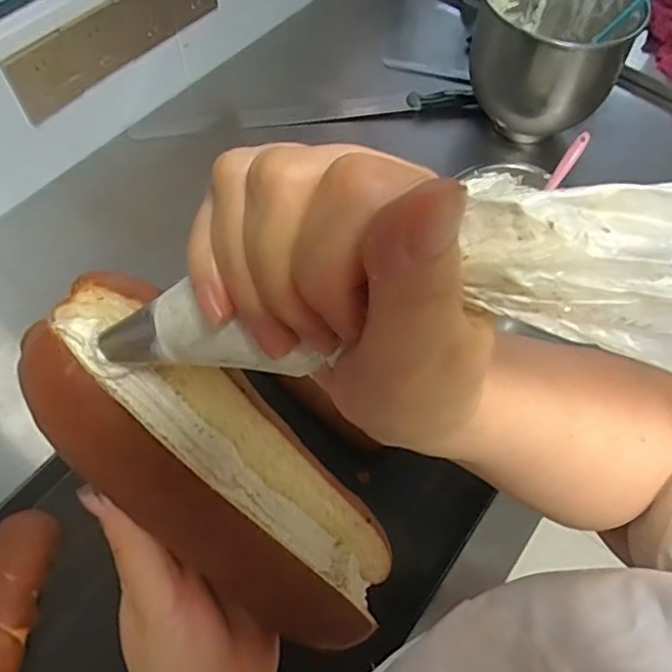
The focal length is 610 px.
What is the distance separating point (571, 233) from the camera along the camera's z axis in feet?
0.435

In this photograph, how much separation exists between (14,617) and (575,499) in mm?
531

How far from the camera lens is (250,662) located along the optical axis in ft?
0.944

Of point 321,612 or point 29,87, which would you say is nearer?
point 321,612

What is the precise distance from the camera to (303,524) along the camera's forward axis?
11.35 inches

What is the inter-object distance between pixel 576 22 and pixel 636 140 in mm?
410

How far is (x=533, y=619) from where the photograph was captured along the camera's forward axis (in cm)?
26.7

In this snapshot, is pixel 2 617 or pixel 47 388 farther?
pixel 2 617

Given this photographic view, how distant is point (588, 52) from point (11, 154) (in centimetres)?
78.0

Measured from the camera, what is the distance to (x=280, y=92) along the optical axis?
1.177 meters

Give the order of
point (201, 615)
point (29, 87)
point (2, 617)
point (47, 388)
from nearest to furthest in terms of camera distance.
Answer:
point (47, 388), point (201, 615), point (2, 617), point (29, 87)

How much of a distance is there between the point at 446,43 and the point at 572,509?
3.770ft

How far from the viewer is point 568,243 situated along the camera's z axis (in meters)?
0.132

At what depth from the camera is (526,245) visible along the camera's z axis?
0.137 m

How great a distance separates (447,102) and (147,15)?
0.467m

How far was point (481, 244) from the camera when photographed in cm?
14.0

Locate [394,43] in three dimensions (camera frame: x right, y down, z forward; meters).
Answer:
(0.128, -0.634, 1.284)

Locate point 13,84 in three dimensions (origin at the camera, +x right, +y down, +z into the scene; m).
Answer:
(-0.392, -0.307, 0.746)

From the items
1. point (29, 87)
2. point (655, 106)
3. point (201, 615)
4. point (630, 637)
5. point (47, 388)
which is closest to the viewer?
point (47, 388)

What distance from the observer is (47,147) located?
0.836 metres

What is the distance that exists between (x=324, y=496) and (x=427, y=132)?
2.752 ft

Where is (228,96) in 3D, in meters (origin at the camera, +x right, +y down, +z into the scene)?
(-0.191, -0.426, 1.072)

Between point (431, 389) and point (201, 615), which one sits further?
point (201, 615)
